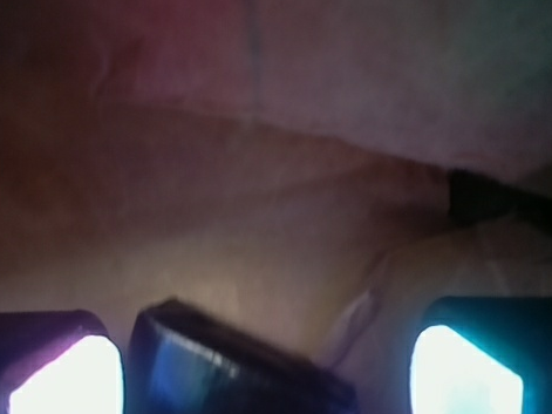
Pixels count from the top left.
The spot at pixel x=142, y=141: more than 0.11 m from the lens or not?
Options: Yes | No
No
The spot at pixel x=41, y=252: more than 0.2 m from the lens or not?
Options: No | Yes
No
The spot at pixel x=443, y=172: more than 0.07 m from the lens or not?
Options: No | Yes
Yes
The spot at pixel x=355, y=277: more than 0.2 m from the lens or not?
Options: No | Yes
No
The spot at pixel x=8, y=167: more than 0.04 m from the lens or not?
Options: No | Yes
Yes
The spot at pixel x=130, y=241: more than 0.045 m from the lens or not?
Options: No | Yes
Yes
